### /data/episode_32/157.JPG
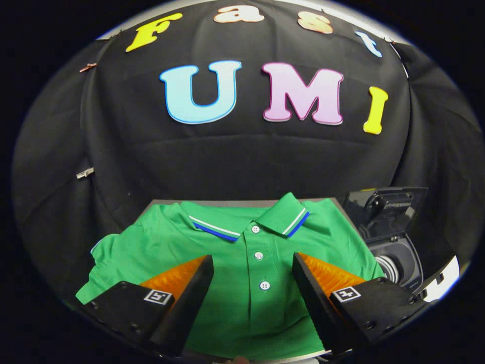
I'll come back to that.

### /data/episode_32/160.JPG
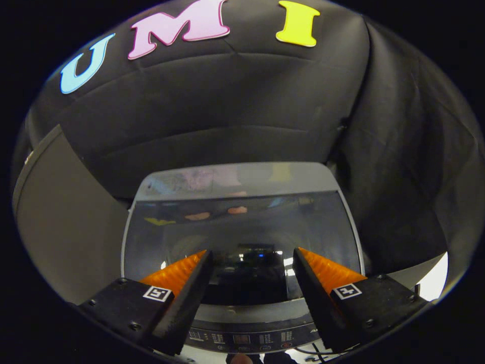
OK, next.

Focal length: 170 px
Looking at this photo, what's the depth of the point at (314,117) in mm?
624 mm

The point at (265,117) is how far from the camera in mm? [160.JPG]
607 mm

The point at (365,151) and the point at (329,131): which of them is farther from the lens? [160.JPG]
the point at (329,131)

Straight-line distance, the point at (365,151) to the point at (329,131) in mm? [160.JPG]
202 mm

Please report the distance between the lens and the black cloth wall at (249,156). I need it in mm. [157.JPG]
700 mm

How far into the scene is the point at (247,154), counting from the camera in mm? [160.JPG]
740 mm

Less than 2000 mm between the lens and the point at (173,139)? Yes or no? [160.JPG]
yes

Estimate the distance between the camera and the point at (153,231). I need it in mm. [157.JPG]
194 mm

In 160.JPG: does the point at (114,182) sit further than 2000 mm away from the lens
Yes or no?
no

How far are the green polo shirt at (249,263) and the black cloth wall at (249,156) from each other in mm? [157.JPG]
591 mm

